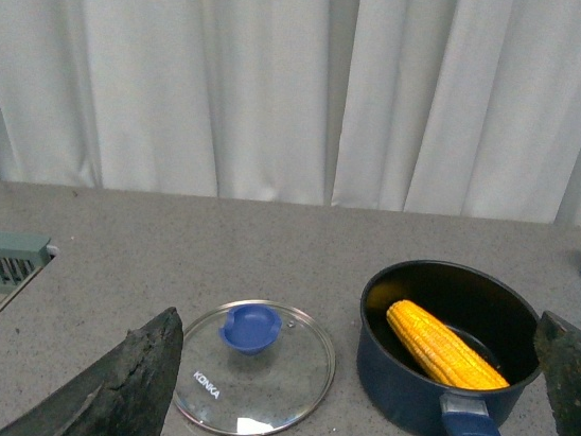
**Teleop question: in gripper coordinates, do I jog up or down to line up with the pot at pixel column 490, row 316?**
Down

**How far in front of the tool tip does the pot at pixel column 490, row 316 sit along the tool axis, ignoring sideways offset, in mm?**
About 272 mm

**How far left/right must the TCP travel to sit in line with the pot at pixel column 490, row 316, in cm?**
Right by 17.5 cm

